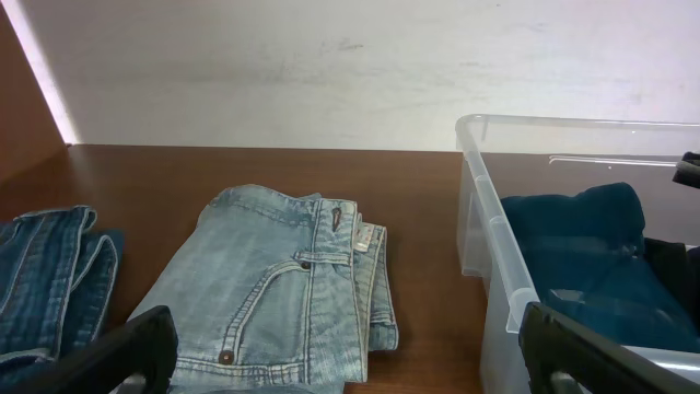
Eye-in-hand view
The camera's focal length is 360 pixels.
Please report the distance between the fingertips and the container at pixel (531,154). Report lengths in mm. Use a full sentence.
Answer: Distance from the claw tips to the container at pixel (531,154) is estimated at 331 mm.
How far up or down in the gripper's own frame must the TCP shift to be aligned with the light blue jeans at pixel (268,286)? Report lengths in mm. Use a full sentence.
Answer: For the arm to point straight at the light blue jeans at pixel (268,286), its up/down shift in the gripper's own frame is 125 mm down.
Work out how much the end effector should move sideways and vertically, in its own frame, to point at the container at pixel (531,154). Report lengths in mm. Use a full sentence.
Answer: To line the gripper up with the container at pixel (531,154) in its own frame, it should move 183 mm right and 47 mm down.
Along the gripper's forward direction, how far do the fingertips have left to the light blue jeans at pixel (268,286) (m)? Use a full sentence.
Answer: Ignoring sideways offset, the light blue jeans at pixel (268,286) is ahead of the fingertips along the gripper's axis by 0.164 m.
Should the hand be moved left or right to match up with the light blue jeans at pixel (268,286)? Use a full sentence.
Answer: The side of the gripper that the light blue jeans at pixel (268,286) is on is the left.
